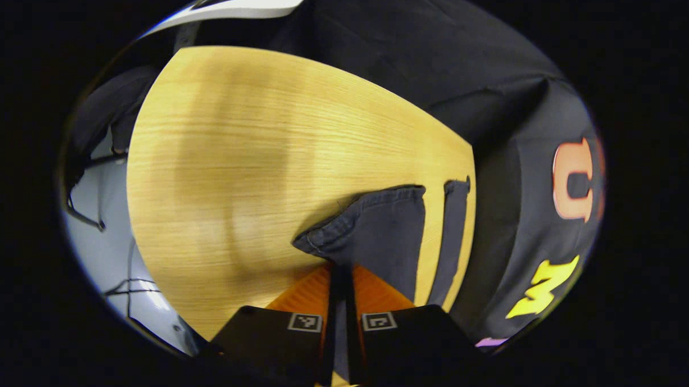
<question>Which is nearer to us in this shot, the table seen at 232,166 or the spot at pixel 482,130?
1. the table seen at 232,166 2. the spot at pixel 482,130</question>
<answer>1</answer>
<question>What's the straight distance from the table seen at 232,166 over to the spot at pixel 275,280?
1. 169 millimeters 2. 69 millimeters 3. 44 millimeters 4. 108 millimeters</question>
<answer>4</answer>
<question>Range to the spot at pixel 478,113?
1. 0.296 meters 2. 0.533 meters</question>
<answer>2</answer>
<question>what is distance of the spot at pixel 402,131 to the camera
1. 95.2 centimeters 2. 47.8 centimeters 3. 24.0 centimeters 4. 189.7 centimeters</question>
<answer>3</answer>
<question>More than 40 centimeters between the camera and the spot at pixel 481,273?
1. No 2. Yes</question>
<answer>2</answer>
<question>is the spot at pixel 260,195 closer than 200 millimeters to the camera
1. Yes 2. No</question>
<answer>1</answer>
